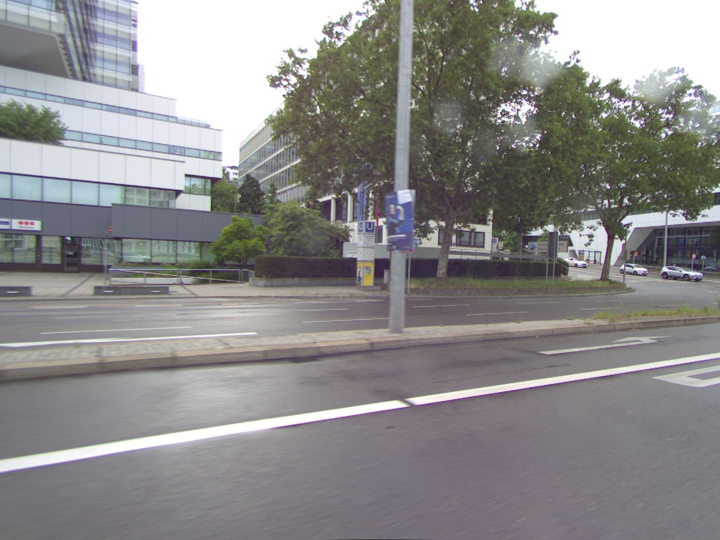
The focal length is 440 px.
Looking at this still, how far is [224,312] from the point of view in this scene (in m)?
13.7

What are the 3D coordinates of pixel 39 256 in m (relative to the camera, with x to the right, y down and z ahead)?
(-25.14, -1.00, 36.13)

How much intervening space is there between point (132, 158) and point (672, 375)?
39.6m

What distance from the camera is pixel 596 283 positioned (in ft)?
103

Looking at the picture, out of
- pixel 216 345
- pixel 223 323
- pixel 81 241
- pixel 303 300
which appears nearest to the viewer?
pixel 216 345

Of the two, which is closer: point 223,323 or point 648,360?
point 648,360

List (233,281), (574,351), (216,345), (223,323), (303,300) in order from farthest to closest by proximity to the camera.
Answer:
1. (233,281)
2. (303,300)
3. (223,323)
4. (574,351)
5. (216,345)

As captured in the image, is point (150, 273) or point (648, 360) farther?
point (150, 273)

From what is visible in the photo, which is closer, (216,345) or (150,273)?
(216,345)

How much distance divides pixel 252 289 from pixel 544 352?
18.1 meters

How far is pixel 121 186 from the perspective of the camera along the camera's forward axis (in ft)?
122

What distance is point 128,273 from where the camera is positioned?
31.6 meters

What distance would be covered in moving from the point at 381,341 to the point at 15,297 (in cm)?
1643

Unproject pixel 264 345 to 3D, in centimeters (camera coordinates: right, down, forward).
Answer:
(-154, 118, 725)

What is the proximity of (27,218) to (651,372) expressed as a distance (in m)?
40.7

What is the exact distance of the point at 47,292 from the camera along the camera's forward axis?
61.9 feet

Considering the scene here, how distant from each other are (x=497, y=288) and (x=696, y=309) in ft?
35.2

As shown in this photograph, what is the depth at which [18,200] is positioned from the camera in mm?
34145

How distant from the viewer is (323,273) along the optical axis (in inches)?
1136

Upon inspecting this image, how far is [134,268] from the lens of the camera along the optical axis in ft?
88.5

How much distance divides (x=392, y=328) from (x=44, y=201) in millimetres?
36056

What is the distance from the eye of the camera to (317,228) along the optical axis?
37.2 m

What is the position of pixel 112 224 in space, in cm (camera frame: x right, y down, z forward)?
(-1801, -320, 3321)
